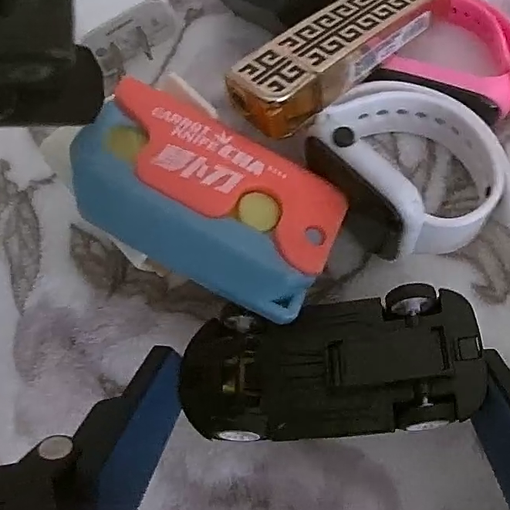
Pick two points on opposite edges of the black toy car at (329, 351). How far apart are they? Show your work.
Actual span: about 3.1 cm
Edges: (323, 304), (342, 437)
Apparent span = sqrt((342 - 323)^2 + (437 - 304)^2) = 134 px
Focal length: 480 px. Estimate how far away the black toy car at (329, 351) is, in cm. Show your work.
Depth = focal length * actual span / apparent span = 480 * 3.1 / 134 = 11.1 cm
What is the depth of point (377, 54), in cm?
13.1
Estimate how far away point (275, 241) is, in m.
0.10
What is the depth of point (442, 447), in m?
0.12
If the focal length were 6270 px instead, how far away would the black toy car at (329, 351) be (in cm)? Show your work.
Depth = focal length * actual span / apparent span = 6270 * 3.1 / 134 = 145.1 cm
